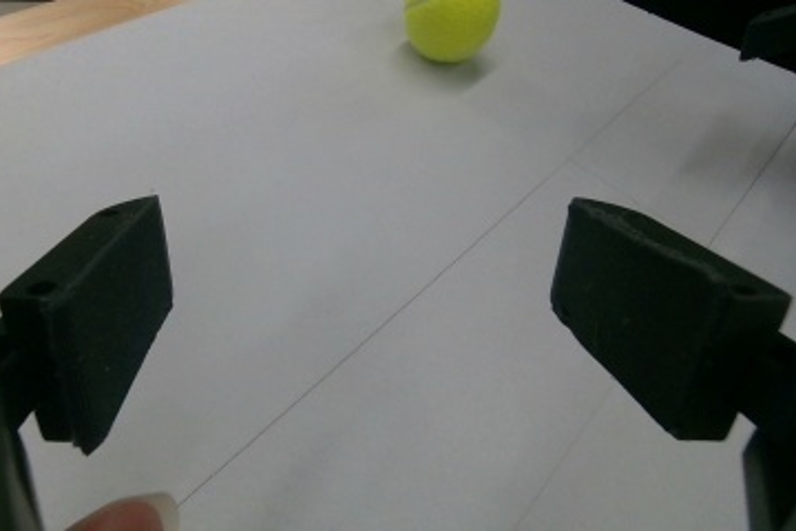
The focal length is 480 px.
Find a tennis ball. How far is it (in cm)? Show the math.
Position in the image: (449, 25)
Opposite edges: (407, 30), (491, 30)
Apparent size = 491 - 407 = 84 px
Physical size: about 5.7 cm
Depth = focal length * physical size / apparent size = 480 * 5.7 / 84 = 32.6 cm
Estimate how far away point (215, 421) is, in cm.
19.2
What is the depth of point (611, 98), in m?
0.36
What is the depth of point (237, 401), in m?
0.20
